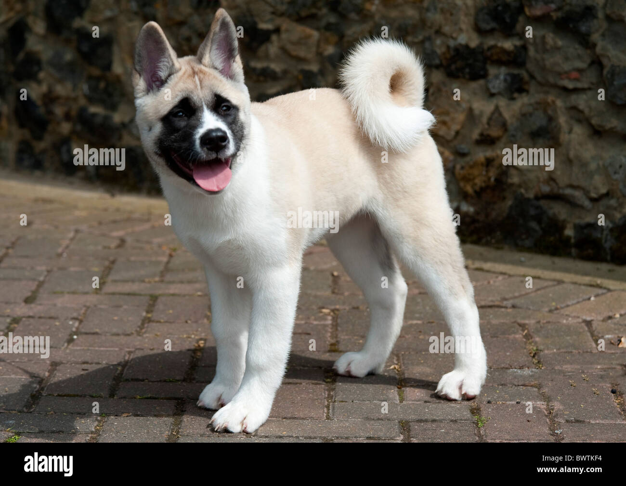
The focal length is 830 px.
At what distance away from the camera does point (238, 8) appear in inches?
244

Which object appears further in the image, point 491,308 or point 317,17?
point 317,17

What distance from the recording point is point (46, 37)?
7.05 meters

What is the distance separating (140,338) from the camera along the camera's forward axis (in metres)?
4.18

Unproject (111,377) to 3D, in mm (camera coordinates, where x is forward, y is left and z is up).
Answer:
(3738, 912, -610)

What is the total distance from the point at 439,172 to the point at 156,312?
181cm

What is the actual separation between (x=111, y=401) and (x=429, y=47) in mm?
3284

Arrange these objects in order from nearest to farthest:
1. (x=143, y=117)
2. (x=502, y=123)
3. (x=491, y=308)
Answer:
(x=143, y=117), (x=491, y=308), (x=502, y=123)

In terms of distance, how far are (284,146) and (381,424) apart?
3.85ft

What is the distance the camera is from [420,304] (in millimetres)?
4664

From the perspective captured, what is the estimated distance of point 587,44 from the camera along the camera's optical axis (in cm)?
502

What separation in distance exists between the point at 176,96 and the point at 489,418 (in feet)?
5.77

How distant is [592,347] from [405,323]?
95 cm

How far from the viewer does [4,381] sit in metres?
3.66

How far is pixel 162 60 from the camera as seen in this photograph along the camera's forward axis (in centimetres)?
312

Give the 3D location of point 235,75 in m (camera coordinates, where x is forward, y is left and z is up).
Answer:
(3.24, 0.30, 0.66)

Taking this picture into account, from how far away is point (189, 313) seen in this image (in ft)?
14.9

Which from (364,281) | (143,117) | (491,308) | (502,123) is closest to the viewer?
(143,117)

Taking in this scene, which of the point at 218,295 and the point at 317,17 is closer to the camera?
the point at 218,295

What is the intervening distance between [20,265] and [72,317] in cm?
101

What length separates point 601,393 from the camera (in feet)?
11.5

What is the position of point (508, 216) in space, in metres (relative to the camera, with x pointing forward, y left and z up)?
(5.50, -1.30, 0.17)

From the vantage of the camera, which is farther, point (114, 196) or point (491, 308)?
point (114, 196)
